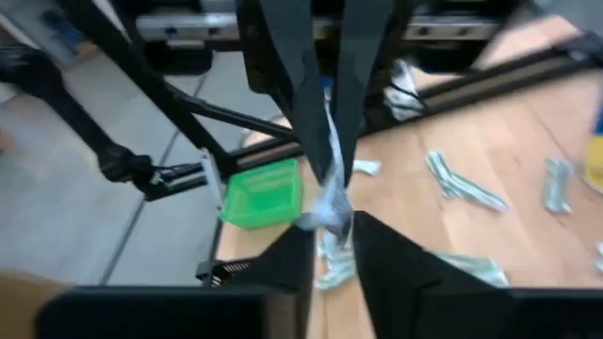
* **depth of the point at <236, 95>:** 2731 mm
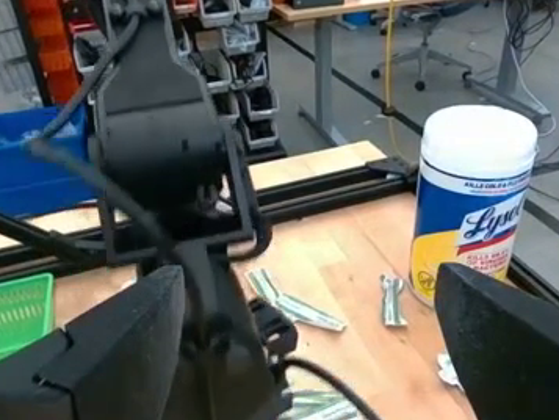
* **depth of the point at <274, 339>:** 389 mm
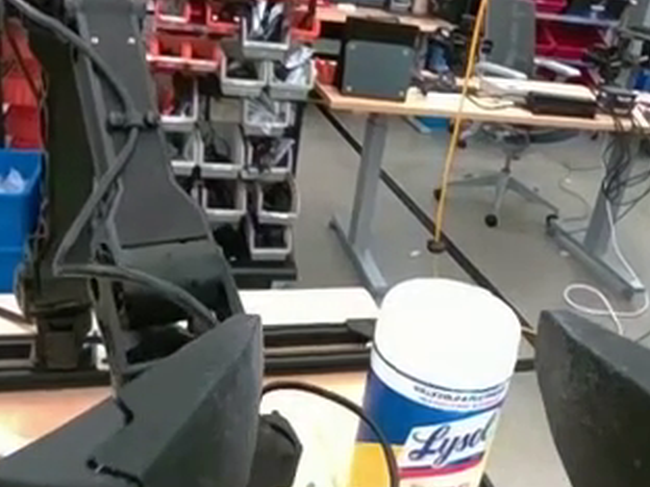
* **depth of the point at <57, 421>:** 639 mm
